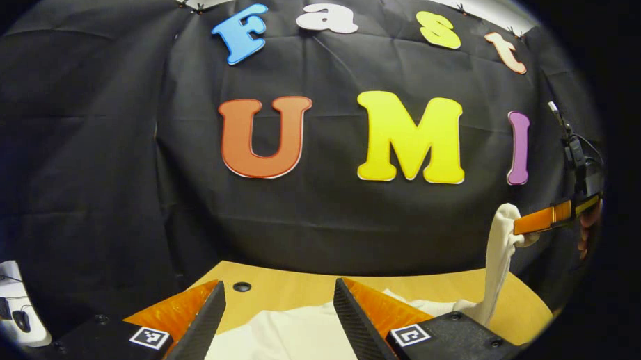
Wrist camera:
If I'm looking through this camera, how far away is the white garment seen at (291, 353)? Maybe 274 millimeters.
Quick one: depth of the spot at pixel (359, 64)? 607 millimeters, roughly.
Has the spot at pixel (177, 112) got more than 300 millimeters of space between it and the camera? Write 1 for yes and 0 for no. 1
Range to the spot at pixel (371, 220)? The spot at pixel (371, 220) sits about 639 millimeters away.
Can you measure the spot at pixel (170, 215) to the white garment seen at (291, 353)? It comes to 664 millimeters.
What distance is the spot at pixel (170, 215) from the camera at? Close to 660 millimeters.
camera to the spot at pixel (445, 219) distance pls Somewhere near 627 millimeters.
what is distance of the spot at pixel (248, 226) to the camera It's 668 millimeters away.
